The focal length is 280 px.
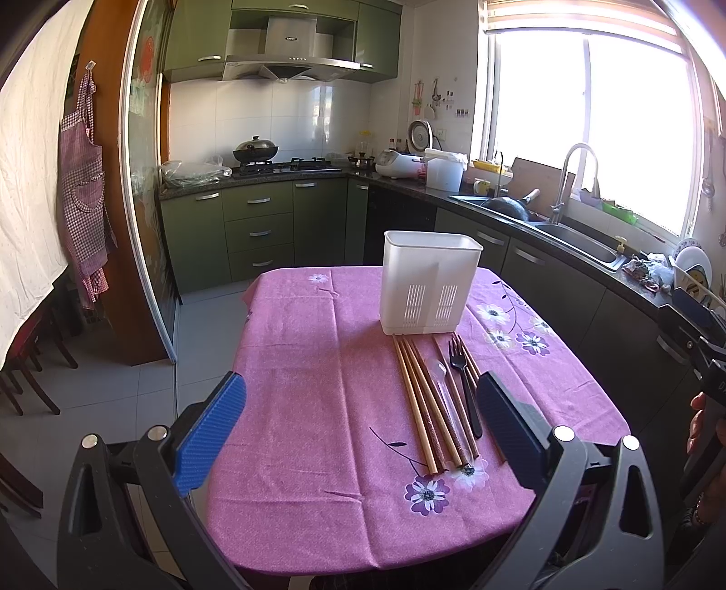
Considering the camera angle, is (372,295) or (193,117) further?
(193,117)

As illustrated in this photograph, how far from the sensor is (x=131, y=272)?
933mm

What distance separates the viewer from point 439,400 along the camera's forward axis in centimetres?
33.7

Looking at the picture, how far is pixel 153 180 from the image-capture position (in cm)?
122.2

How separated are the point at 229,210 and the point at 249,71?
109.4 cm

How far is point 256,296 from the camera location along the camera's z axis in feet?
1.762

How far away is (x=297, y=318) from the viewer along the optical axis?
48.4 centimetres

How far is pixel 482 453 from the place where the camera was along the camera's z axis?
27.1 centimetres

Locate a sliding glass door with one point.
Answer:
(145, 181)

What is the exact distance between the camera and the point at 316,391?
34.8 centimetres

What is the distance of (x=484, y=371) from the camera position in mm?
389

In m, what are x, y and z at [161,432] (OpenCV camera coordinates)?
(-0.063, 0.043, 0.064)

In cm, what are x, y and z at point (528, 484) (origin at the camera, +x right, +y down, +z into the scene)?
(5.2, 5.8, 6.1)

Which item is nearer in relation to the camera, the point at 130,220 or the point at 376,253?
the point at 130,220

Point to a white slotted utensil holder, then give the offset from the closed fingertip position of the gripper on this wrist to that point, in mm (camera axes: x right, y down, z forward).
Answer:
[429,283], offset (102, -56, 274)

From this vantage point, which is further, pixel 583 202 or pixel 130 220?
pixel 583 202

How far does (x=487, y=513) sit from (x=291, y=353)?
341 millimetres

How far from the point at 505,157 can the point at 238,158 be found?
178.8 centimetres

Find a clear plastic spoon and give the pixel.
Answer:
(442,386)

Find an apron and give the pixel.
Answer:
(84,181)

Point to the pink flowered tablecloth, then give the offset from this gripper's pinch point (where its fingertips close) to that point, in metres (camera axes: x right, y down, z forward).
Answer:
(317, 386), offset (-0.057, 0.083, 0.224)

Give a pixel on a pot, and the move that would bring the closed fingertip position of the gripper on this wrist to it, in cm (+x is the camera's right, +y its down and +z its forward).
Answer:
(256, 150), offset (-69.6, -101.5, 145.5)

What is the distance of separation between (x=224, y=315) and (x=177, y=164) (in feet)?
3.437
